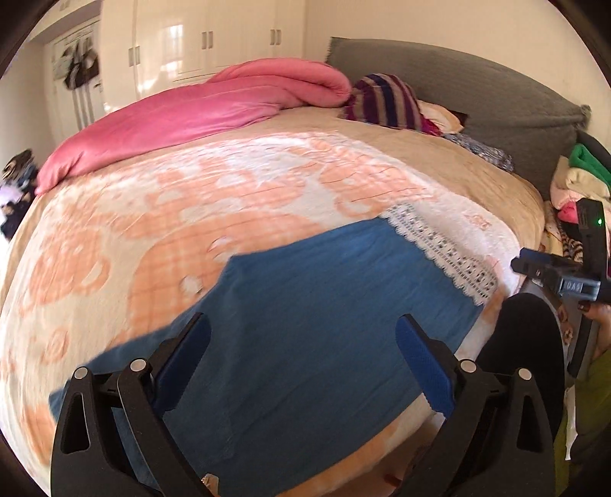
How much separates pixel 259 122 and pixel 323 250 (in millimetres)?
798

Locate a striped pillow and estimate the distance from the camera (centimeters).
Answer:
[386,100], 89.8 centimeters

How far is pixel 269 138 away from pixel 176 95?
0.69 metres

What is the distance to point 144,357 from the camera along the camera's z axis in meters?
0.17

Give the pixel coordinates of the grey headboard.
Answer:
(477, 91)

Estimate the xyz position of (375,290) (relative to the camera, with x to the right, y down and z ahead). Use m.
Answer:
(0.081, 0.043, 0.253)

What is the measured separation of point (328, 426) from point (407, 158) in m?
0.67

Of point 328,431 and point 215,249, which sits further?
point 215,249

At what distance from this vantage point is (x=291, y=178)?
0.45m

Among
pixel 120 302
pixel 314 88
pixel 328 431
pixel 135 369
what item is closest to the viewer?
pixel 135 369

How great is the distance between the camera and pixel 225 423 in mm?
144

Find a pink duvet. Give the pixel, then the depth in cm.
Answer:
(214, 111), 69.4 cm

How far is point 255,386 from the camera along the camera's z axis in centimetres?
17.2

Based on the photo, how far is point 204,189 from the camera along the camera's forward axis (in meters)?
0.41

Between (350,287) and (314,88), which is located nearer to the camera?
(350,287)

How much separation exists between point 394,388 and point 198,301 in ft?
0.73

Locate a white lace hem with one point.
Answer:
(447,248)

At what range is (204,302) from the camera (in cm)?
21.9

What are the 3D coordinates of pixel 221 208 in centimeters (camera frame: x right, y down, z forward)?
(-13.7, -7.2, 36.9)

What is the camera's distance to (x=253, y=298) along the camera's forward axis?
0.763ft

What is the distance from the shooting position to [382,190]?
0.43 meters
